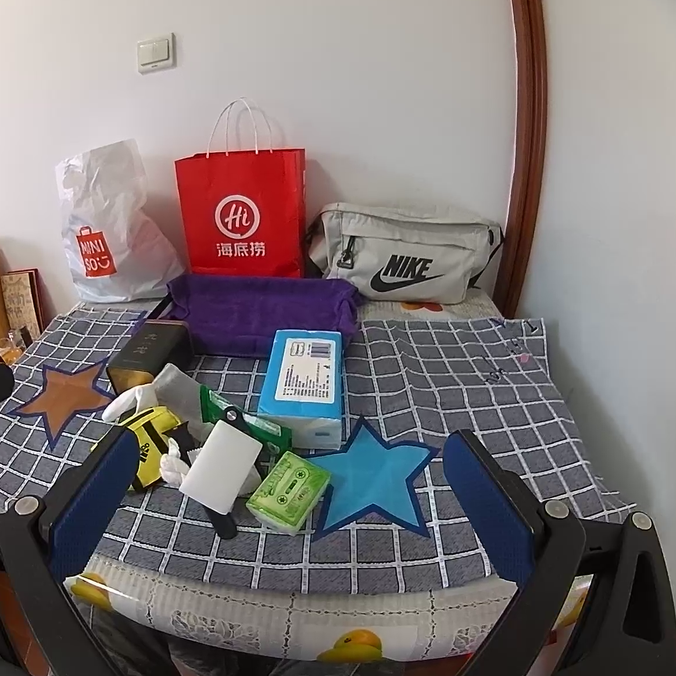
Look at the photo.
> Does a band rising from the image's bottom edge touch the blue tissue pack @ (301, 389) before it touches the grey Nike pouch @ (395, 255)?
yes
> If an opening were sized for the blue tissue pack @ (301, 389) but the grey Nike pouch @ (395, 255) needed to pass through, would it be too wide or too narrow?
too narrow
